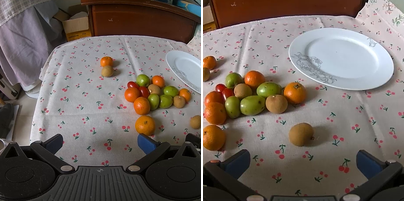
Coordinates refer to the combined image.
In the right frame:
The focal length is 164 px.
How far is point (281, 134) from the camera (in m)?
0.208
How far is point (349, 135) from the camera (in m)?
0.205
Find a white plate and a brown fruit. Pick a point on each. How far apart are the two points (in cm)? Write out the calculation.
White plate: pixel (341, 58), depth: about 29.8 cm
Brown fruit: pixel (301, 134), depth: about 18.4 cm
Offset in the image plane: about 15.0 cm
Depth offset = 29.8 - 18.4 = 11.4 cm
Distance = sqrt(offset in the image plane^2 + depth offset^2) = sqrt(15.0^2 + 11.4^2) = 18.8 cm
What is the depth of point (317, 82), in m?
0.266
